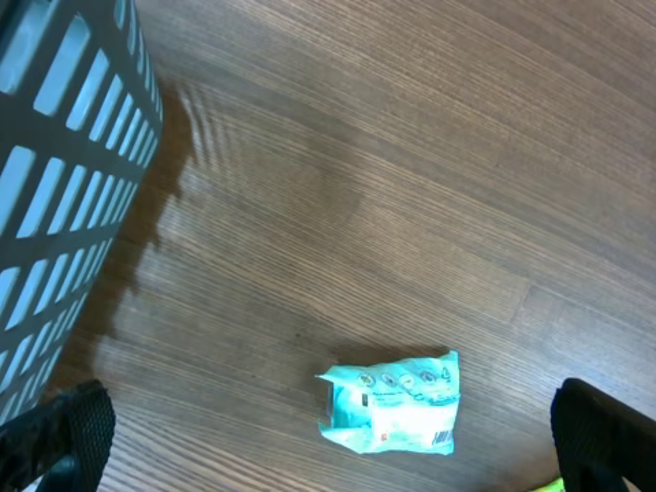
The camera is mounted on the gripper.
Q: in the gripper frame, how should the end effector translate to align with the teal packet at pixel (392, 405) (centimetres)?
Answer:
4.1 cm to the right / 16.5 cm down
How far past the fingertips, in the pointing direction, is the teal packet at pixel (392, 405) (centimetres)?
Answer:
16.0 cm
